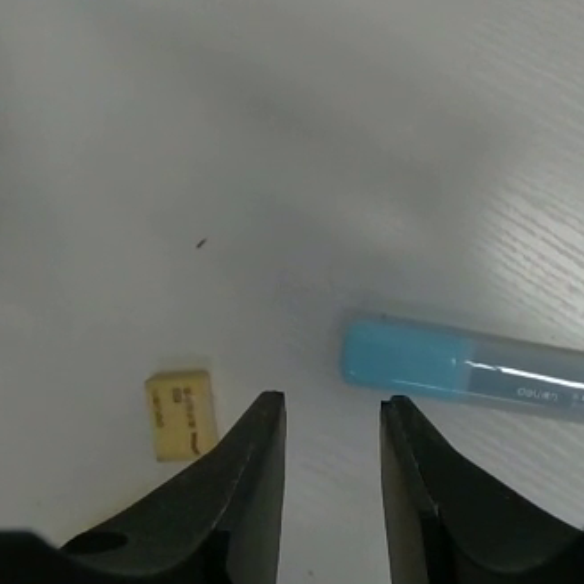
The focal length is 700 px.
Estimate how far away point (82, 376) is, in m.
0.28
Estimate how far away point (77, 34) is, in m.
0.26
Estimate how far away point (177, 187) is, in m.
0.26
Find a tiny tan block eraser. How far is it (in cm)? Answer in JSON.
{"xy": [182, 417], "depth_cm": 26.4}
